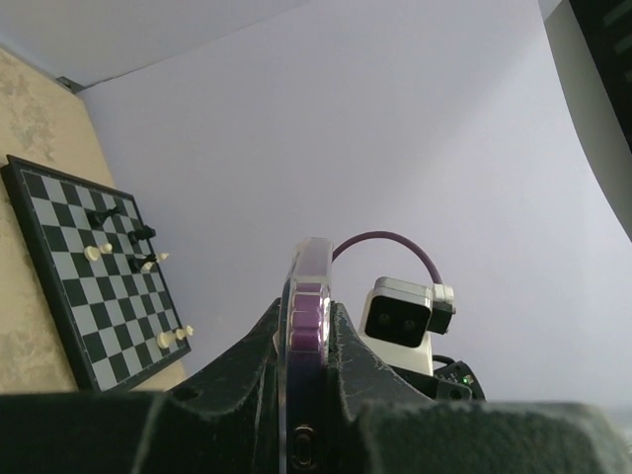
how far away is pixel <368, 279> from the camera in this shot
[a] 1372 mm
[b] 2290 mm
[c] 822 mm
[c]
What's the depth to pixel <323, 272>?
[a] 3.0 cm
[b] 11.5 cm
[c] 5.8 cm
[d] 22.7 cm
[b]
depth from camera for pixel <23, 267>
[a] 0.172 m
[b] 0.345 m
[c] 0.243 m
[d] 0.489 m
[d]
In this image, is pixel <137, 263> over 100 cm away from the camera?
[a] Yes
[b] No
[b]
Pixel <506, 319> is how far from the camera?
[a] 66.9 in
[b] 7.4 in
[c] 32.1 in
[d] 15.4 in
[c]
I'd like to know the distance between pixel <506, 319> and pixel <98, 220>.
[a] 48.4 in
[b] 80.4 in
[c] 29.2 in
[c]
